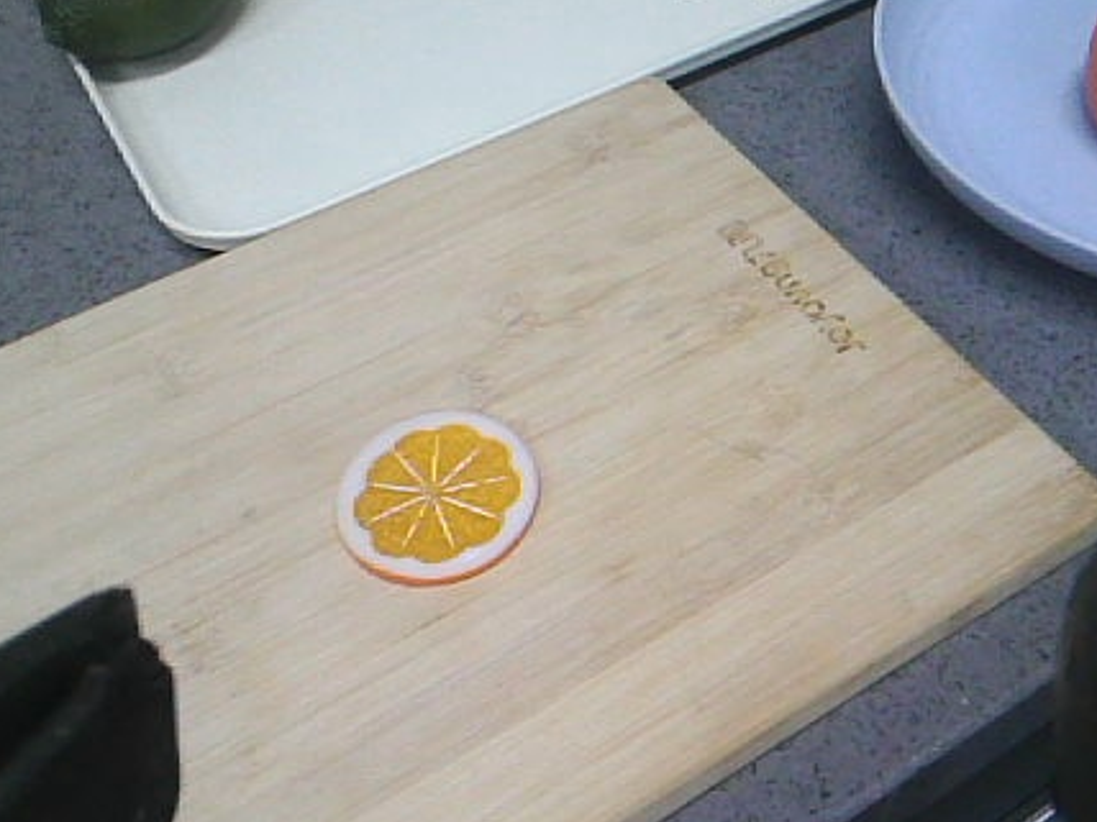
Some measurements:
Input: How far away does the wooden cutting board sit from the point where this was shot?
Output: 14.0 in
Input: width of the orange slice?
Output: 2.3 in
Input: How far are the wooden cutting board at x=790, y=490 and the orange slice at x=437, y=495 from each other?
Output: 3.9 in
